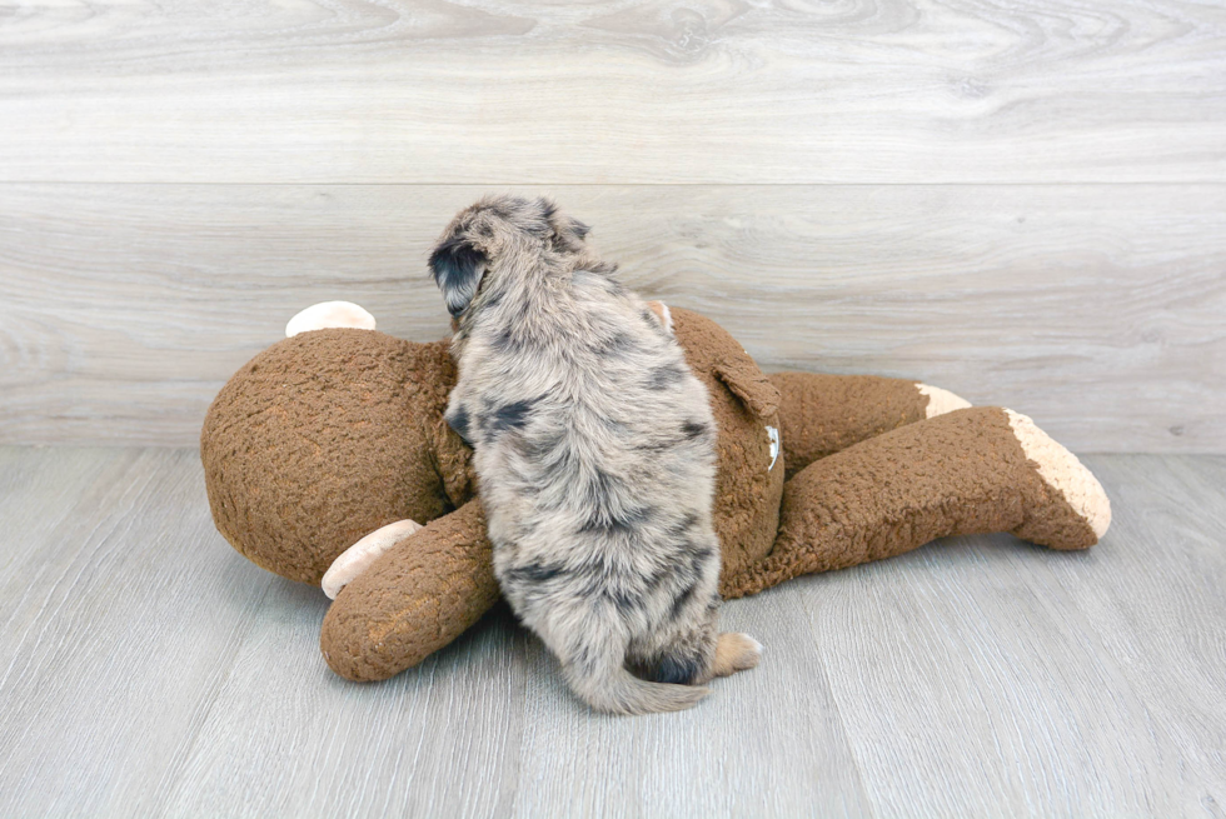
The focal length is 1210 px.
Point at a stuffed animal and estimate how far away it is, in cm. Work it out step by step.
Position in the image: (419, 515)
Opposite edges: (207, 484), (1089, 472)
Apparent span = sqrt((1089 - 207)**2 + (484 - 472)**2) = 882 px
True span ~ 45.9 cm
Distance from the camera = focal length * true span / apparent span = 1210 * 45.9 / 882 = 63.0 cm
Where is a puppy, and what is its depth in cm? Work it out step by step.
Position in the image: (587, 459)
Opposite edges: (501, 196), (673, 707)
Apparent span = sqrt((673 - 501)**2 + (707 - 196)**2) = 539 px
True span ~ 24.9 cm
Distance from the camera = focal length * true span / apparent span = 1210 * 24.9 / 539 = 55.9 cm
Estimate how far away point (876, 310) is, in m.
0.775
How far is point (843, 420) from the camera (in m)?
0.731
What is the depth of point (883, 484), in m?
0.663
